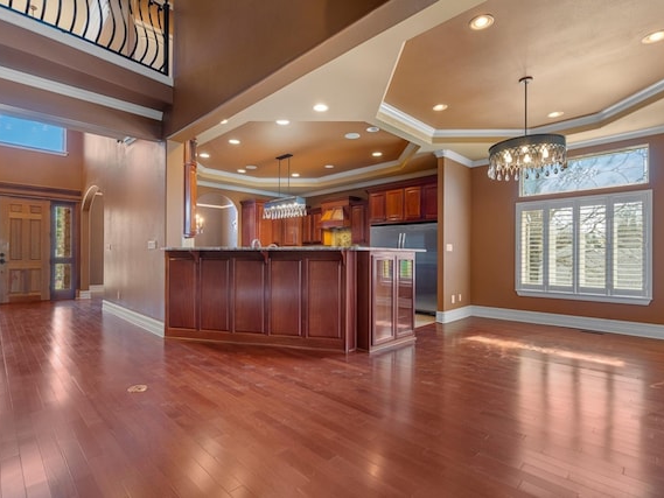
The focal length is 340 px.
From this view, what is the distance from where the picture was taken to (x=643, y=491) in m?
1.58

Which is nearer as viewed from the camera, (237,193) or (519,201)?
(519,201)

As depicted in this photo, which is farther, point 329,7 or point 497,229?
point 497,229

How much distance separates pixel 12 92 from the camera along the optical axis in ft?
11.3

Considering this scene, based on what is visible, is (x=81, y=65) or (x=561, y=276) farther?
(x=561, y=276)

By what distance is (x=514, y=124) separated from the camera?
4870mm

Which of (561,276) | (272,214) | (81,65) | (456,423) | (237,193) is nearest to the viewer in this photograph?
(456,423)

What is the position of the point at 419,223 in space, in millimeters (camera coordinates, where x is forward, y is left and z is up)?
(6564, -1678, 493)

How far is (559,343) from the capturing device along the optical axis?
430 cm

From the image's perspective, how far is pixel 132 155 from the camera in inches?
207

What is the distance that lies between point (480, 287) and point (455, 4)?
200 inches

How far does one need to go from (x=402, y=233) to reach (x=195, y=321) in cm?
405

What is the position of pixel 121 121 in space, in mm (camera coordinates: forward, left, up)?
(4196, 2595, 1570)

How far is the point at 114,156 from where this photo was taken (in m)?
5.89

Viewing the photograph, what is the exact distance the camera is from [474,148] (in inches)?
217

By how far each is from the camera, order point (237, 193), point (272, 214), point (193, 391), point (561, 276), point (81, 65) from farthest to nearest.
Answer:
point (237, 193), point (272, 214), point (561, 276), point (81, 65), point (193, 391)

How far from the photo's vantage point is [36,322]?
5228mm

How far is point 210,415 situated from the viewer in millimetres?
2275

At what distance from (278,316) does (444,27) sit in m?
3.25

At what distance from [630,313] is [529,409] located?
12.2 ft

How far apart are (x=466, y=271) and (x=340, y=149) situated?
3.17 metres

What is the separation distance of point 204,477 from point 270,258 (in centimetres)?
259

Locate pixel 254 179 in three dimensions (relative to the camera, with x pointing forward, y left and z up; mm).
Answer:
(8208, 1860, 1686)
